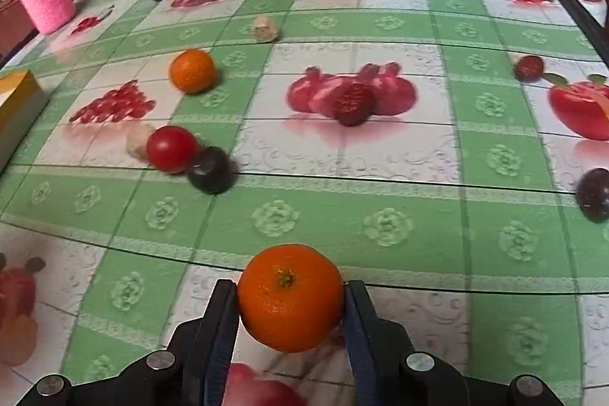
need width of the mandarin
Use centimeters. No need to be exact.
3
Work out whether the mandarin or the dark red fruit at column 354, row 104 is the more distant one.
dark red fruit
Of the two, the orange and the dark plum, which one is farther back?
orange
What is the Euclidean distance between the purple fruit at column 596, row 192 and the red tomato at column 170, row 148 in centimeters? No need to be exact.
24
